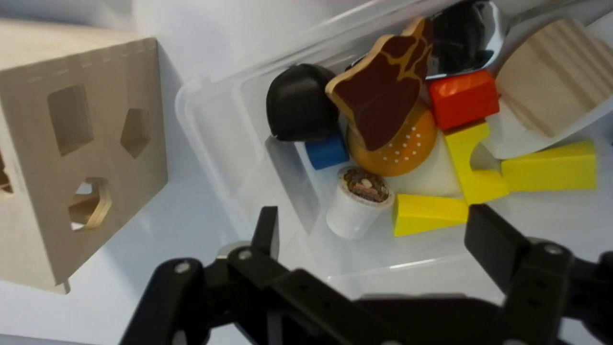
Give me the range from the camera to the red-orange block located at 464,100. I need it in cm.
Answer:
Its depth is about 25.0 centimetres.
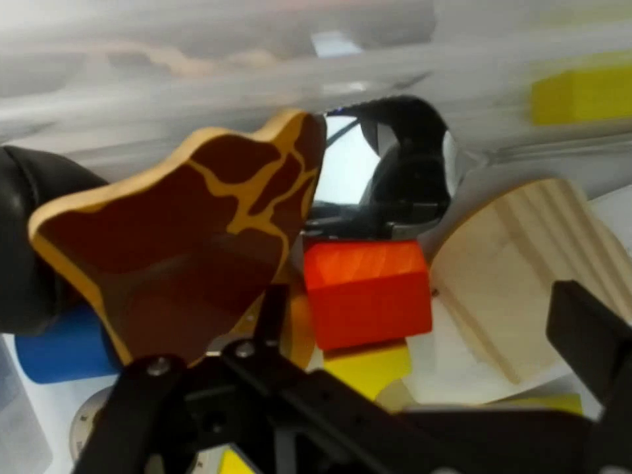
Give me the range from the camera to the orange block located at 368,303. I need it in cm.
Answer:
Its depth is about 16.6 centimetres.
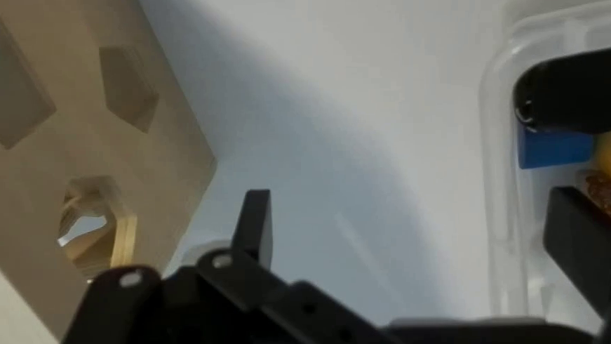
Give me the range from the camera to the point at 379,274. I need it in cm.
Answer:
Its depth is about 33.2 centimetres.
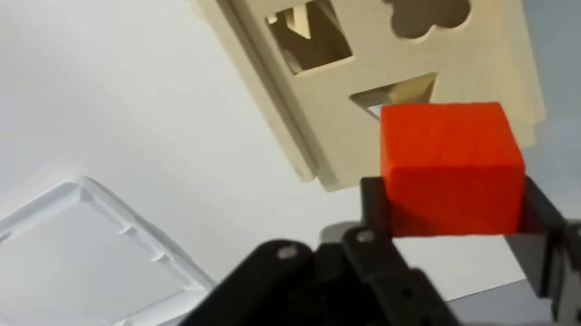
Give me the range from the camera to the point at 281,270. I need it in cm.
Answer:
Its depth is about 11.3 centimetres.
